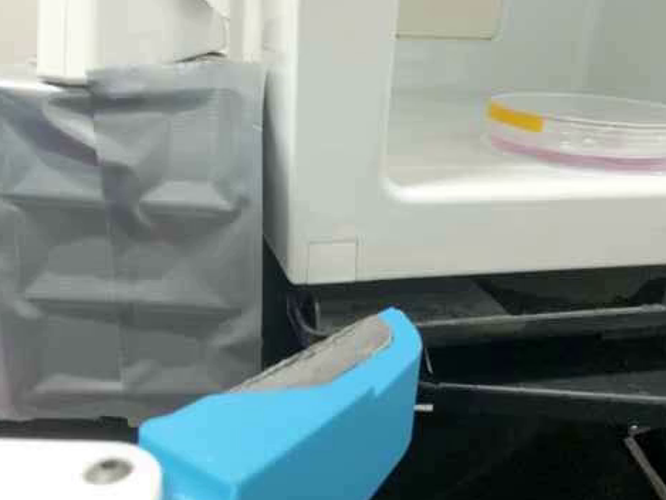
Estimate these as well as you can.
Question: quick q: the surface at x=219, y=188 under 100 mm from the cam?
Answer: No

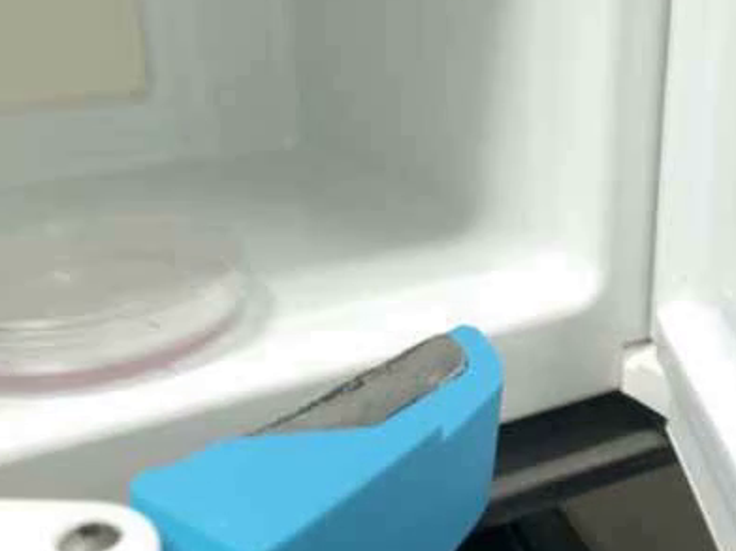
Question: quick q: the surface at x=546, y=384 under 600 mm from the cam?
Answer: Yes

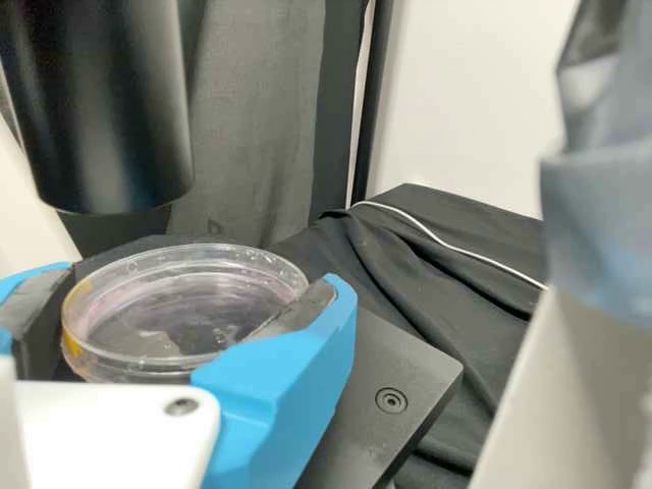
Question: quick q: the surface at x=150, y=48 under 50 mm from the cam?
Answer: No

